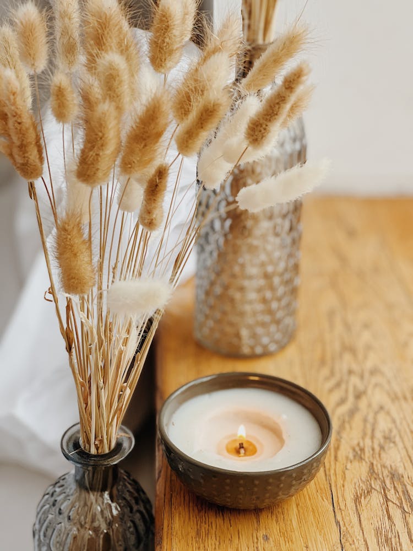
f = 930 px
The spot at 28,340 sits 76 cm from the camera.
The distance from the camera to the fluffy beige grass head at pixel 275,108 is 49 cm.
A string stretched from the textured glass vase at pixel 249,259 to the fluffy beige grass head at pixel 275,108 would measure 27 cm.
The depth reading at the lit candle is 62 cm.
